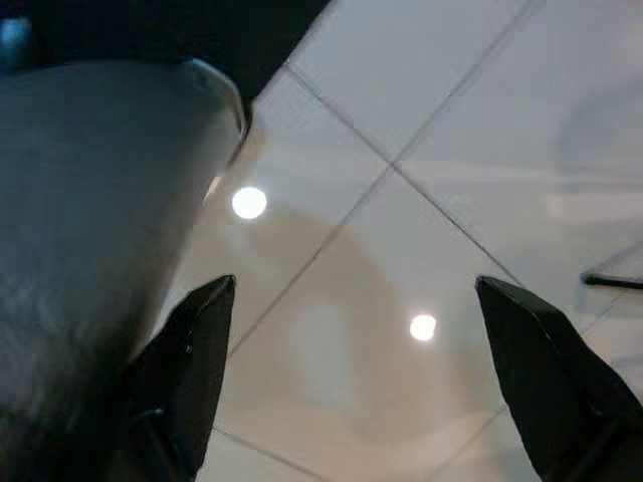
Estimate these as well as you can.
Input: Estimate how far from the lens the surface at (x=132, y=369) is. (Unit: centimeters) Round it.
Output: 7cm.
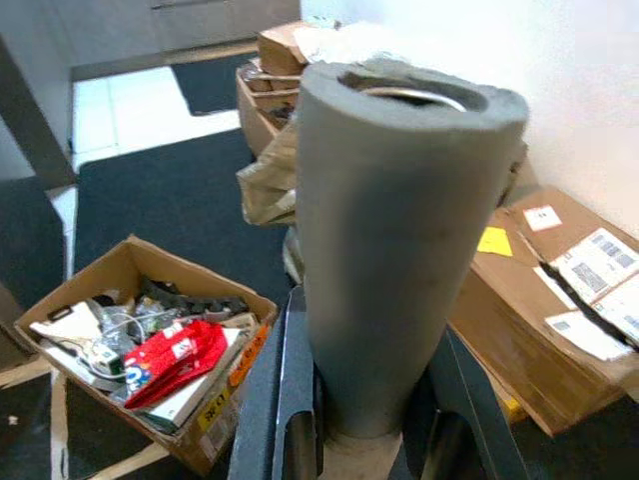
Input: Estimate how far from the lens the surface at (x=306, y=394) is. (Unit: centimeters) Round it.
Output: 7cm.
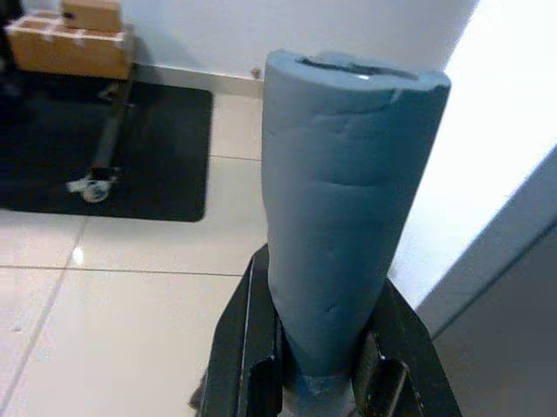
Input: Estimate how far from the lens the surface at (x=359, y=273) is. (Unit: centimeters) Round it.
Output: 6cm.
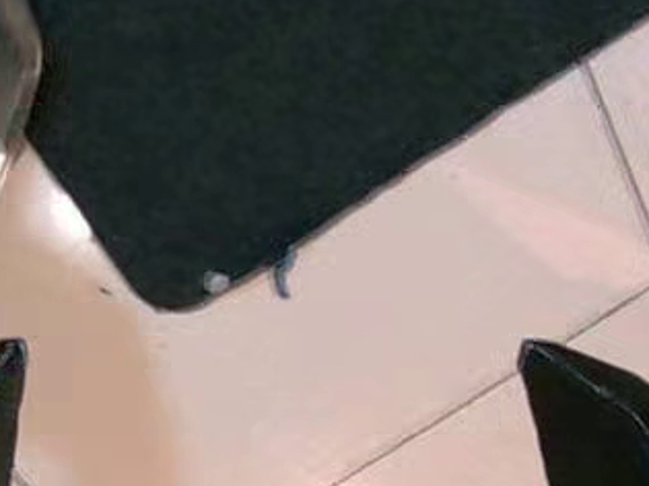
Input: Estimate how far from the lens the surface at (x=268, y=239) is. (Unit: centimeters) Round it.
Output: 66cm.
